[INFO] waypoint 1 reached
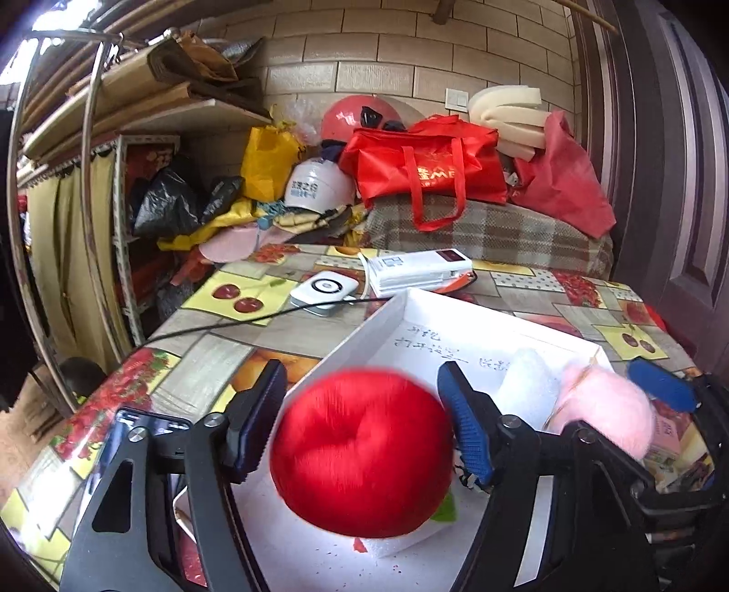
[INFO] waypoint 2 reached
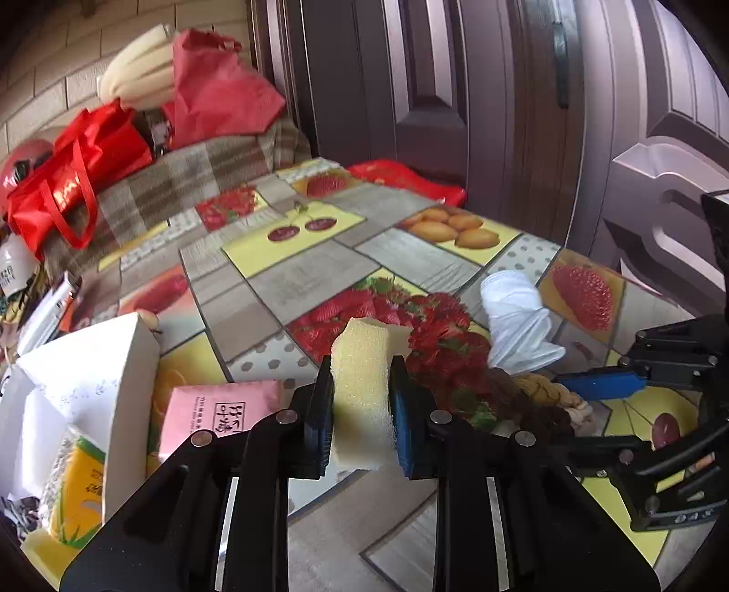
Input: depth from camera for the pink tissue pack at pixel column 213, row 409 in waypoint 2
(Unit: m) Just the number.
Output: 0.123
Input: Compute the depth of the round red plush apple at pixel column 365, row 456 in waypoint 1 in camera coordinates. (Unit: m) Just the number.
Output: 0.071
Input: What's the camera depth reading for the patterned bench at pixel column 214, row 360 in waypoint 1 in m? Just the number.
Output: 0.227
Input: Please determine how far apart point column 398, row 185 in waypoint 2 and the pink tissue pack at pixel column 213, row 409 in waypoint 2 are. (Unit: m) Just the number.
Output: 0.657
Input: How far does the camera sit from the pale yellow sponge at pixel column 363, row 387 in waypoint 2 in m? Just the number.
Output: 0.099
